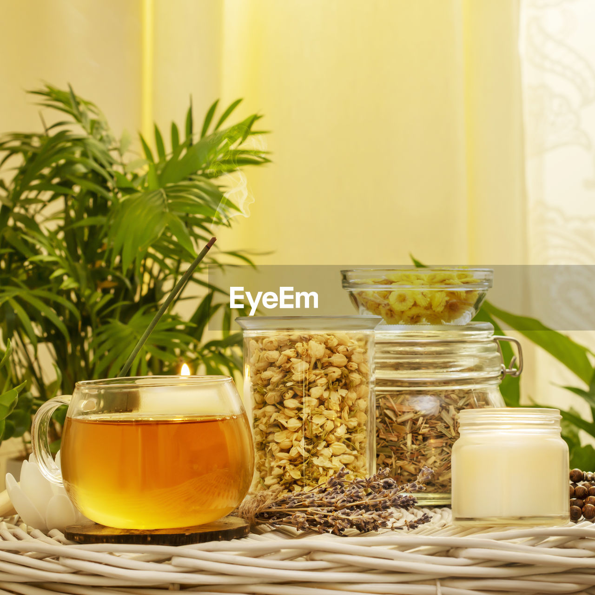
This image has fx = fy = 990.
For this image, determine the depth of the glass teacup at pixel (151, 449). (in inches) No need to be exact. About 22 in
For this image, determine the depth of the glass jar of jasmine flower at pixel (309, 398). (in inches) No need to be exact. About 25 in
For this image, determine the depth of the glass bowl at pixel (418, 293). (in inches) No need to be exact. About 28 in
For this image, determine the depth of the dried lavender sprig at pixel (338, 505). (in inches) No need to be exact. About 23 in
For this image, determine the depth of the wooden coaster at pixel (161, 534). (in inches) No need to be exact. About 22 in
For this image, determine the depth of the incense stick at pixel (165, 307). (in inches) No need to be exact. About 22 in
